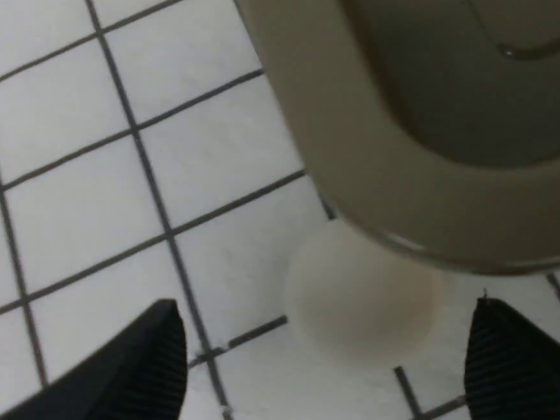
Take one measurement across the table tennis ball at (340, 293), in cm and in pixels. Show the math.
Actual size ≈ 4.4 cm
Edges: (290, 268), (427, 339)
Size in the image = √((427 − 290)² + (339 − 268)²) = 154 px
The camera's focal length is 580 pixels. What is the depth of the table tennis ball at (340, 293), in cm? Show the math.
Depth = focal length × actual size ÷ size in the image = 580 × 4.4 ÷ 154 = 16.6 cm
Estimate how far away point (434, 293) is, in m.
0.164
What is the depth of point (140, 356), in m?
0.092
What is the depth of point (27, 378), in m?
0.173
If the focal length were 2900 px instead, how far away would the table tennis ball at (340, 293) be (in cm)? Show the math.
Depth = focal length × actual size ÷ size in the image = 2900 × 4.4 ÷ 154 = 82.9 cm
